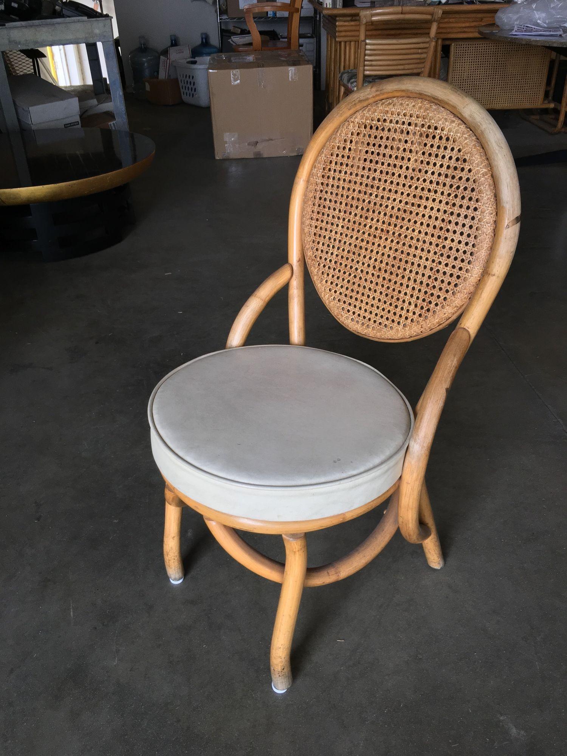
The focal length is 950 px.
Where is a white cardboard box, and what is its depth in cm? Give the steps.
Position in the image: (41, 101)
Opposite edges: (10, 88), (78, 116)
Apparent size = √((78 − 10)² + (116 − 88)²) = 74 px
Physical size ≈ 36.3 cm
Depth = focal length × physical size ÷ apparent size = 950 × 36.3 ÷ 74 = 466.0 cm
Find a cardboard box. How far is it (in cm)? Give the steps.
Position in the image: (261, 103)
Opposite edges: (249, 156), (273, 50)
Apparent size = √((273 − 249)² + (156 − 50)²) = 109 px
Physical size ≈ 57.1 cm
Depth = focal length × physical size ÷ apparent size = 950 × 57.1 ÷ 109 = 497.7 cm
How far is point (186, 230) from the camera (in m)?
4.291
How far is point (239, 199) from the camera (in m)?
4.586
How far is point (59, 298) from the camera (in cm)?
374.3
